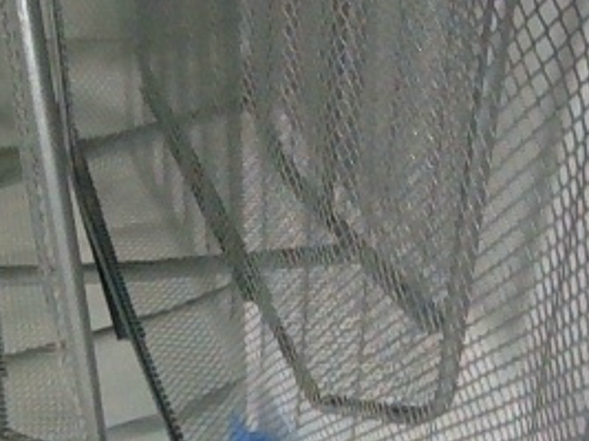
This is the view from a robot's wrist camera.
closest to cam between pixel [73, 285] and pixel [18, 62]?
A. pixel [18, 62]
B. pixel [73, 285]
A
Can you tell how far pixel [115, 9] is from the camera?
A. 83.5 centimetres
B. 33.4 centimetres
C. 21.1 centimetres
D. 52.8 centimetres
D
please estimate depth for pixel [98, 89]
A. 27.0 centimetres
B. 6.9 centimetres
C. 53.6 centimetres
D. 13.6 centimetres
C
